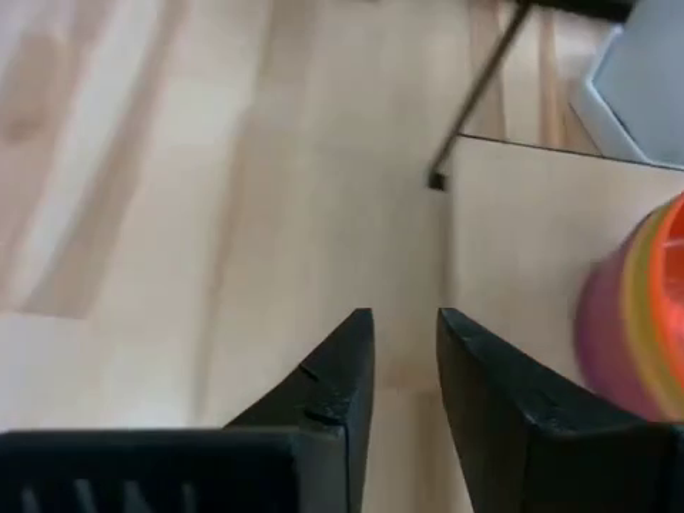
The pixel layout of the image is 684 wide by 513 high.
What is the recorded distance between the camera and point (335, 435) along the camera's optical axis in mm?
54

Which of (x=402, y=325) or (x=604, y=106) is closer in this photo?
(x=402, y=325)

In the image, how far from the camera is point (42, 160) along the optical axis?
0.819ft

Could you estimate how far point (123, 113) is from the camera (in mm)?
264

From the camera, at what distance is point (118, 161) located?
0.25 metres

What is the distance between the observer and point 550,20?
12.69 inches

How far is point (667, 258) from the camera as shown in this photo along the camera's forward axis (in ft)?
0.58

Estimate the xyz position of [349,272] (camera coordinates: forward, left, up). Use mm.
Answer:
(246, -5, -9)

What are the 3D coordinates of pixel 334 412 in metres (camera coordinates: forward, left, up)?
(0.061, 0.001, -0.021)

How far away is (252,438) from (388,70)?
0.29m

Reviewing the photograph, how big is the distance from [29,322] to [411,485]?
0.19 m

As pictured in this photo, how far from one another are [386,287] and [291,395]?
0.597ft

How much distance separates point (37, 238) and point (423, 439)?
8.39 inches

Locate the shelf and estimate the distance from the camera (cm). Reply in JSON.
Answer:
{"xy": [516, 244], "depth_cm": 21.2}

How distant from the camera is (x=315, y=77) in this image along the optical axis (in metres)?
0.28

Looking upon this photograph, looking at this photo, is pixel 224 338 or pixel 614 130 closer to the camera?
pixel 224 338

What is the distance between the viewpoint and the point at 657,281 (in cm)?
14.2

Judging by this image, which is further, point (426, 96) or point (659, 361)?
point (426, 96)
